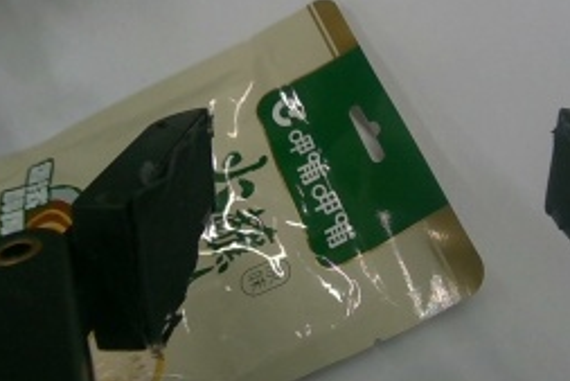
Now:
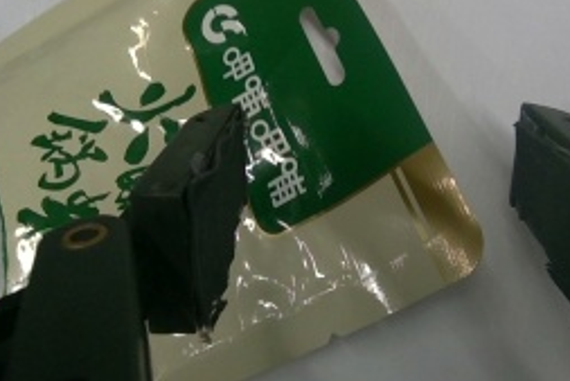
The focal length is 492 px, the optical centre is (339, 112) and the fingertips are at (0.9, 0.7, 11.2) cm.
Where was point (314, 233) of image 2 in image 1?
[360, 267]
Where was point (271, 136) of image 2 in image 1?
[327, 196]
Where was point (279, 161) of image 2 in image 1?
[333, 215]
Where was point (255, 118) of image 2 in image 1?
[315, 182]
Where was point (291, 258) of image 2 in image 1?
[341, 284]
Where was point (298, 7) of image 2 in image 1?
[348, 105]
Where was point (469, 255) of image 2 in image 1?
[474, 280]
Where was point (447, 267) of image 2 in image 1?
[459, 288]
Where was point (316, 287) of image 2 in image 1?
[360, 306]
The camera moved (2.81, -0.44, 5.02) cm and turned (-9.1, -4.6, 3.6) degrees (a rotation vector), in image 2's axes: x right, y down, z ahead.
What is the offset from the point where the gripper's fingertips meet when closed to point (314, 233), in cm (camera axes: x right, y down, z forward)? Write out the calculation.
Match in image 1: (360, 267)
Lens distortion: small
Without the rotation = (360, 267) rotated by (9.1, 4.6, -3.6) degrees = (405, 183)
Parallax in x = 405 - 314 = 91 px
Pixels from centre = 405 - 339 = 66 px
Depth = (focal length · move right - pixels from centre · move ahead) / parallax = (492 · 2.81 - 66 · 5.02) / 91 = (1382.52 - 331.32) / 91 = 1051.2 / 91 = 11.6 cm
Right of the camera = (x - centre x) · depth / focal length = (314 - 339) · 11.6 / 492 = -0.6 cm
Down from the camera = (y - centre y) · depth / focal length = (233 - 112) · 11.6 / 492 = 2.9 cm
Offset = (right, down, depth) - fingertips = (-0.6, 2.9, 11.6) - (0.9, 0.7, 11.2) = (-1.5, 2.2, 0.4) cm
Would the fingertips close on that exact spot? no
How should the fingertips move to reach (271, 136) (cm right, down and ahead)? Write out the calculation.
Match in image 1: (327, 196)
Lens distortion: small
Without the rotation = (327, 196) rotated by (9.1, 4.6, -3.6) degrees = (369, 116)
Parallax in x = 369 - 271 = 98 px
Pixels from centre = 369 - 339 = 30 px
Depth = (focal length · move right - pixels from centre · move ahead) / parallax = (492 · 2.81 - 30 · 5.02) / 98 = (1382.52 - 150.6) / 98 = 1231.92 / 98 = 12.6 cm
Right of the camera = (x - centre x) · depth / focal length = (271 - 339) · 12.6 / 492 = -1.7 cm
Down from the camera = (y - centre y) · depth / focal length = (136 - 112) · 12.6 / 492 = 0.6 cm
Offset = (right, down, depth) - fingertips = (-1.7, 0.6, 12.6) - (0.9, 0.7, 11.2) = (-2.6, -0.1, 1.4) cm
Would the fingertips close on that exact spot? maybe
